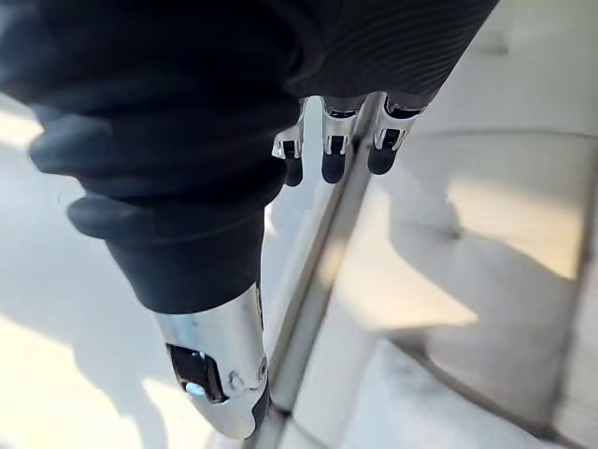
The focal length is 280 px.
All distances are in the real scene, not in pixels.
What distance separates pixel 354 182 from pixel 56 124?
61.6 cm

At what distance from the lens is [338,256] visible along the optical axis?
0.566 metres

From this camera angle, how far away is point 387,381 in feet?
1.278

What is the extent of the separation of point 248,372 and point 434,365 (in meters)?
0.370

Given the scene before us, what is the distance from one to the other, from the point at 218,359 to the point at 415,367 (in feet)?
1.251

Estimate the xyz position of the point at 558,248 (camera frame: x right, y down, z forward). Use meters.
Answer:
(0.355, 0.017, 0.372)

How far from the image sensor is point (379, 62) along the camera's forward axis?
0.233 feet

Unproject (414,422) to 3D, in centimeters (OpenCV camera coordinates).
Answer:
(15.2, 23.0, 34.8)

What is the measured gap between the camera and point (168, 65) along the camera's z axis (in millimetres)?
43

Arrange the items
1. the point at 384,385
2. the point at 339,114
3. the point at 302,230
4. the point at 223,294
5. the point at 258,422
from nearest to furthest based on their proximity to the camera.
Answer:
the point at 223,294, the point at 258,422, the point at 339,114, the point at 384,385, the point at 302,230

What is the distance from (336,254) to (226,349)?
50.0cm

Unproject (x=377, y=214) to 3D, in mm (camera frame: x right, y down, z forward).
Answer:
(163, -40, 539)

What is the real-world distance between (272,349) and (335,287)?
0.159m

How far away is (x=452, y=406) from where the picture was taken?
13.39 inches

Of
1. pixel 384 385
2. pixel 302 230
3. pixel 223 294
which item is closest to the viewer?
pixel 223 294

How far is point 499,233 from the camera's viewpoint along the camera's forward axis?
1.365 feet

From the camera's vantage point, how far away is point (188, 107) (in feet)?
0.155

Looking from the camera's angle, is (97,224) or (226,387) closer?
(97,224)

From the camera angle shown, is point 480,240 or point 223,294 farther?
point 480,240

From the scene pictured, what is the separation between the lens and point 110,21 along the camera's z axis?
1.36 inches

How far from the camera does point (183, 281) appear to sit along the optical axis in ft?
0.219

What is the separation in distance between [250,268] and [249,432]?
0.215ft

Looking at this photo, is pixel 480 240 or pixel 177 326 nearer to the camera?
pixel 177 326
